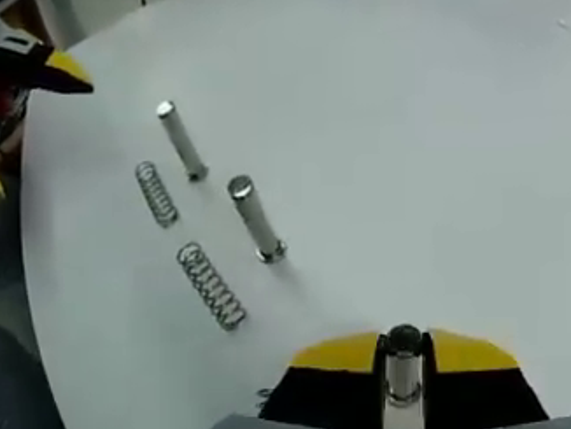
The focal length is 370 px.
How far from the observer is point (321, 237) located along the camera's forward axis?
206 mm

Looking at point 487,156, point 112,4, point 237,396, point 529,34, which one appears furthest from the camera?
point 112,4

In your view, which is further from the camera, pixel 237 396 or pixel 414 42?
pixel 414 42

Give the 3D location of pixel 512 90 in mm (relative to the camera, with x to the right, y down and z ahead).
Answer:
(179, -100, 245)

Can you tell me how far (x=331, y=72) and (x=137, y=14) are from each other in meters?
0.382

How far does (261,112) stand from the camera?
0.280 metres

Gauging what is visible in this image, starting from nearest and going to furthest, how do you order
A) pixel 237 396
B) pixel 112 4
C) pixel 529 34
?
pixel 237 396 → pixel 529 34 → pixel 112 4

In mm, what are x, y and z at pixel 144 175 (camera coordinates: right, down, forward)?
(-104, -25, 256)

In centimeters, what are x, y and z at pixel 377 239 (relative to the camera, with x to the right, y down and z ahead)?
(5.0, 1.4, 19.7)

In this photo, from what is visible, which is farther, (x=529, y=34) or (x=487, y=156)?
(x=529, y=34)

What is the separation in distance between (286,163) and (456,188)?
11.0 cm

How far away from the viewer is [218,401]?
166 mm

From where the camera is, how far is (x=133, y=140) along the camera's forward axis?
295 mm

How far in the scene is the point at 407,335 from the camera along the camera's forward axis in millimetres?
113

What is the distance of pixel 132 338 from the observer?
0.195 meters

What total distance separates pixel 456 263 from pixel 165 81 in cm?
30.8

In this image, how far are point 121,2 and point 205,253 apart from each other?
3258 millimetres

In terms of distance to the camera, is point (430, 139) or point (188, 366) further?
point (430, 139)

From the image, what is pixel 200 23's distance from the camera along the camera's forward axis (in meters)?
0.407

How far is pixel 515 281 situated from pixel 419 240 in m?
0.057

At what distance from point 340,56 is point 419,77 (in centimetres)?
7.6

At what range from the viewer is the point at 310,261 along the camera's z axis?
0.199 metres

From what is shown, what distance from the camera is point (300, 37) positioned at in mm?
339
